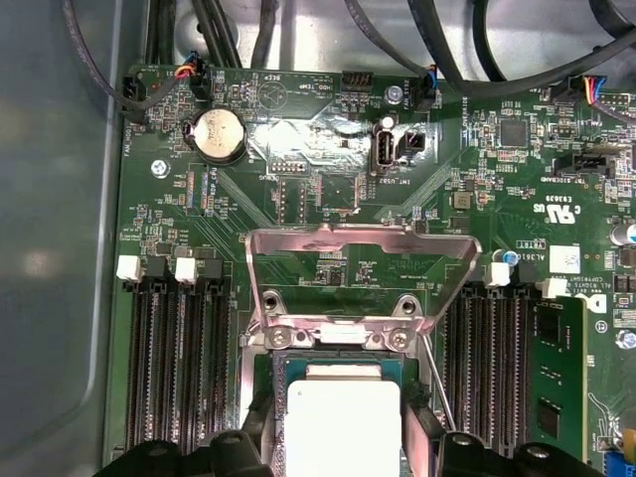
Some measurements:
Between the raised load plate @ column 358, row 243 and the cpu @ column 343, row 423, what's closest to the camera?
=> cpu
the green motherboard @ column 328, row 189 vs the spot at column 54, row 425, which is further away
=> green motherboard @ column 328, row 189
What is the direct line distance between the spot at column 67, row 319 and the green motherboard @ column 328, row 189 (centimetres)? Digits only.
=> 10.5
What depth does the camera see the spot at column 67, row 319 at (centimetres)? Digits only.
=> 13.0
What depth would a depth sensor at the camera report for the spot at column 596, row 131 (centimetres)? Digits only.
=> 16.8
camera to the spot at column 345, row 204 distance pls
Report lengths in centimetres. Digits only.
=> 16.2
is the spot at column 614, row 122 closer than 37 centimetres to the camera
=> yes
